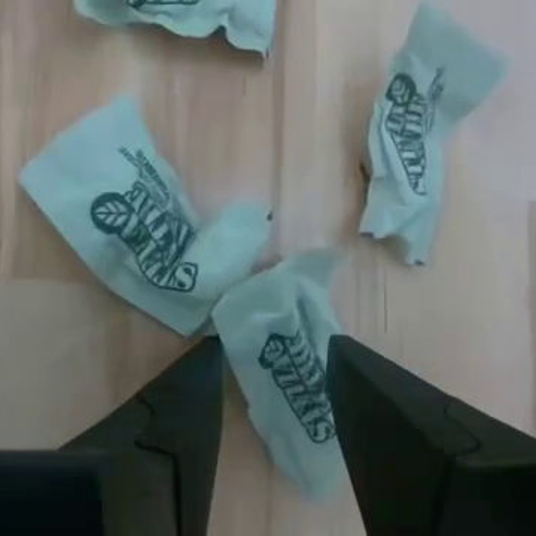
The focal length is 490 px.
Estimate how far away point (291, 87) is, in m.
0.125
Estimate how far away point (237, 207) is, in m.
0.112
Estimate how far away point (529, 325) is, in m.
0.139
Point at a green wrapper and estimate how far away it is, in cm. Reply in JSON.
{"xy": [277, 335], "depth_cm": 11.3}
